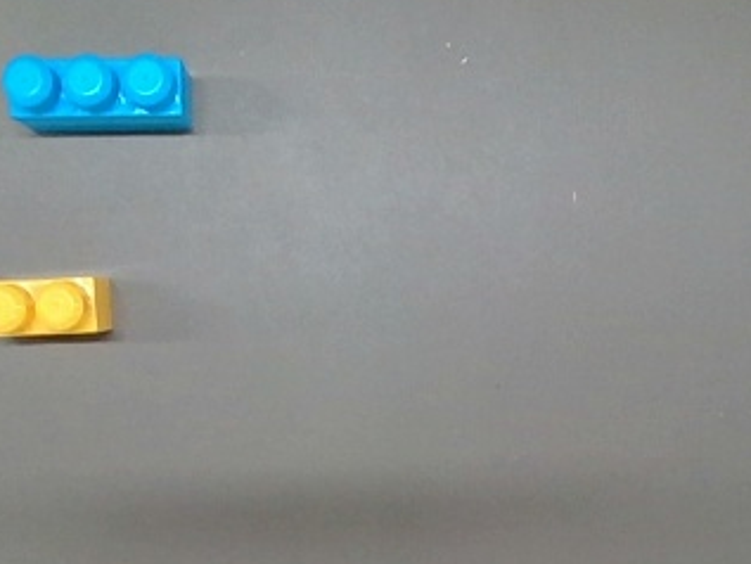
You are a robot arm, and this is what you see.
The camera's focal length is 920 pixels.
[request] Would turning the camera left reduce the error in centring the blue brick at (58, 95)?
[reply] yes
[request] Within the frame, could more equal-width items be lined up side by side to the left of the yellow block at (17, 309) than to its right?
[reply] no
[request] Imagine arms parked at each side of the frame. Which arm, right or left, would need to stretch less to reach the blue brick at (58, 95)?
[reply] left
[request] If you convert top-origin pixel y to y-up coordinates using y' = height - y, which has the smaller y', the yellow block at (17, 309) or the blue brick at (58, 95)?
[reply] the yellow block
